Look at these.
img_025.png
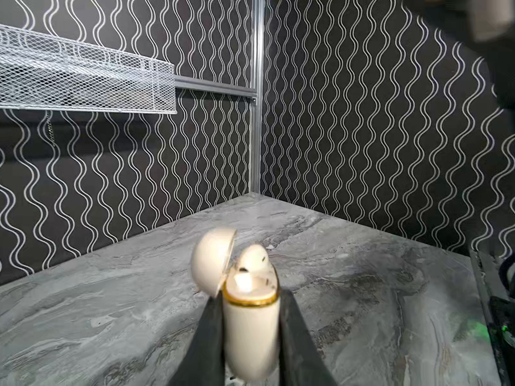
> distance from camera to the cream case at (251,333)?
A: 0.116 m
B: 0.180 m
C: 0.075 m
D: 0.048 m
C
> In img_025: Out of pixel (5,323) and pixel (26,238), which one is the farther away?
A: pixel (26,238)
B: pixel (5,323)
A
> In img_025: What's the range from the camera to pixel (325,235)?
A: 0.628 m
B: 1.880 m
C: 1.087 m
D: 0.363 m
A
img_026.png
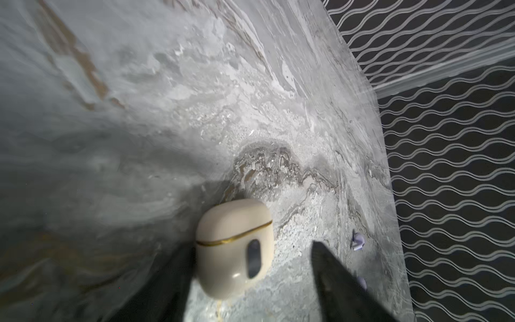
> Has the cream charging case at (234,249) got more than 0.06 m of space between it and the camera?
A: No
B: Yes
B
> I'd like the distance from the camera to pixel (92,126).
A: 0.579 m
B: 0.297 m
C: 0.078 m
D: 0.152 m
C
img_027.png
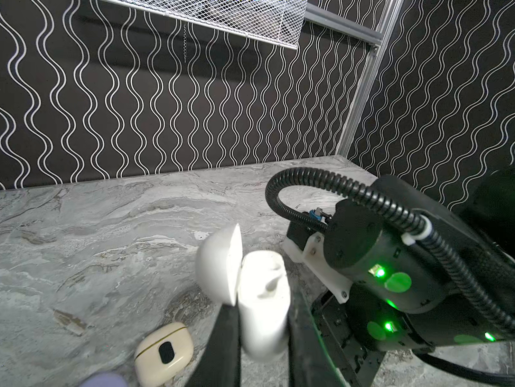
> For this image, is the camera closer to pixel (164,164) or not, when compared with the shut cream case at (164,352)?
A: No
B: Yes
A
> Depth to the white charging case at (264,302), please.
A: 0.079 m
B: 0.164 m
A
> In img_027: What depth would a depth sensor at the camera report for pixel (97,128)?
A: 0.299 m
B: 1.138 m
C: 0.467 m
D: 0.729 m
C
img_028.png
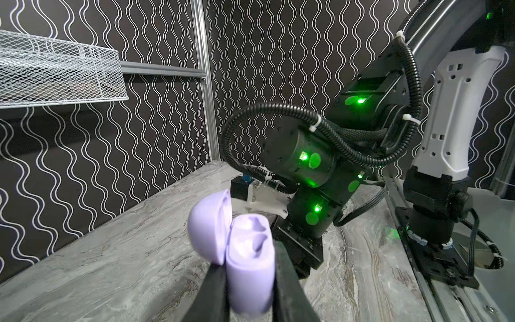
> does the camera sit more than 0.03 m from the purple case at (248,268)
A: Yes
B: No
A
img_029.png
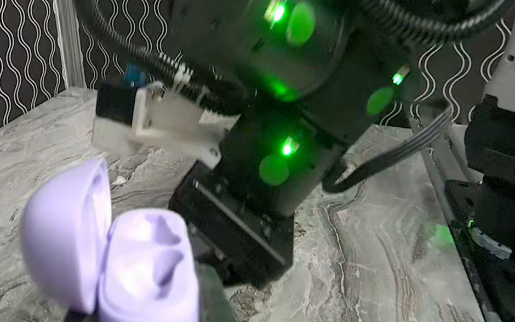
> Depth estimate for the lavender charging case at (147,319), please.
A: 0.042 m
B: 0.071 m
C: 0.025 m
B
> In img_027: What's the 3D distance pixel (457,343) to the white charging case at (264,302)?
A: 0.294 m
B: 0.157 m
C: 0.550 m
B
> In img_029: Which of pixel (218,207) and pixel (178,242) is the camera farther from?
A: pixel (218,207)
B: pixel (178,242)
A
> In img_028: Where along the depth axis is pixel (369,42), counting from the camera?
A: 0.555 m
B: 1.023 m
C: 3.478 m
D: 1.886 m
A
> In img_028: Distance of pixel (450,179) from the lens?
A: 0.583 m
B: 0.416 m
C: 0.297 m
C
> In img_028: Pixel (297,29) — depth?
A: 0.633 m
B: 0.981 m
A
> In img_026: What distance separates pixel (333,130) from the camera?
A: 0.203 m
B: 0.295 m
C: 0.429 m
B
